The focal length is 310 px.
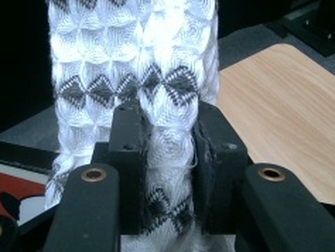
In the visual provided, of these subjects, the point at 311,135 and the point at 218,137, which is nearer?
the point at 218,137

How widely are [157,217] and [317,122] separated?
0.42 meters

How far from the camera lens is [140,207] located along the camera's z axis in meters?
0.08

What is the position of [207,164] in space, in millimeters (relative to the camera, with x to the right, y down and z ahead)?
(10, 10, 81)

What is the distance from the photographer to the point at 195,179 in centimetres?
9.1

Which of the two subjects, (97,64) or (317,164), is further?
(317,164)

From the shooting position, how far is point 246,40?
1.52 meters

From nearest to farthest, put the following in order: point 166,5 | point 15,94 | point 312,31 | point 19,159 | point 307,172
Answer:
1. point 166,5
2. point 19,159
3. point 307,172
4. point 15,94
5. point 312,31

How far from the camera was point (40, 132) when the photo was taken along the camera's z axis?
1273mm

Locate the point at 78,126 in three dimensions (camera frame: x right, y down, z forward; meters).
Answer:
(-0.032, 0.000, 0.109)

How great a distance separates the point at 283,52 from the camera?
0.55 meters

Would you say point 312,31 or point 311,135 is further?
point 312,31

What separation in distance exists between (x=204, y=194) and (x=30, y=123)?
1377mm

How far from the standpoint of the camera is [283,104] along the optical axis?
18.95 inches

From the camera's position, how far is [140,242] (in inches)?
3.55

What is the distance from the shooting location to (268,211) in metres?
0.06

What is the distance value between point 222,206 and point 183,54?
43 millimetres

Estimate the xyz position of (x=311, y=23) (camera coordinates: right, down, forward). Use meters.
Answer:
(0.673, -0.484, 1.482)

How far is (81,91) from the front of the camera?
106 millimetres

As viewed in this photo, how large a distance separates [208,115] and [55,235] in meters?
0.06

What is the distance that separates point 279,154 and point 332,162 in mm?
63

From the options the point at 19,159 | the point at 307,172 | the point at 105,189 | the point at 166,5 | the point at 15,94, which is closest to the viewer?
the point at 105,189

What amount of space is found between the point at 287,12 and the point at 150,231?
59.11 inches
